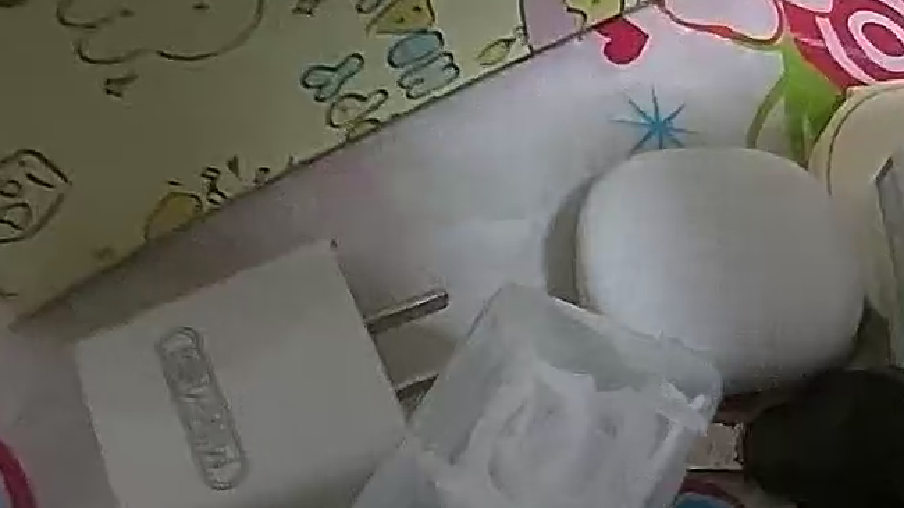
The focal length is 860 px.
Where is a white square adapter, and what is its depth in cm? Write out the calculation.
Pixel: (245, 408)
Opposite edges: (107, 469), (379, 357)
Size in pixels = sqrt((379 - 107)^2 + (469 - 357)^2) = 294 px
True size: about 4.5 cm
Depth = focal length * true size / size in pixels = 860 * 4.5 / 294 = 13.2 cm
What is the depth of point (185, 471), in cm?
12.2
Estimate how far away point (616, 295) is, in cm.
13.9
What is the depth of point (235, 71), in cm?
12.6
